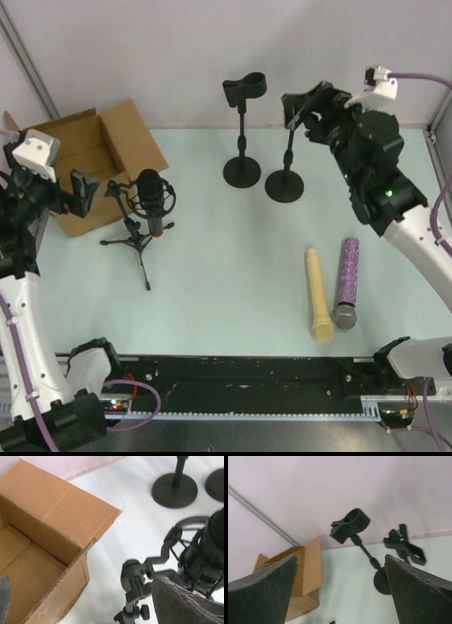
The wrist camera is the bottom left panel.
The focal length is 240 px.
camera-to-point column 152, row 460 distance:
0.705 m
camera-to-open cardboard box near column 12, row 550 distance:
0.561 m
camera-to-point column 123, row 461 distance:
0.710 m
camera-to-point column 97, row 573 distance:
0.530 m
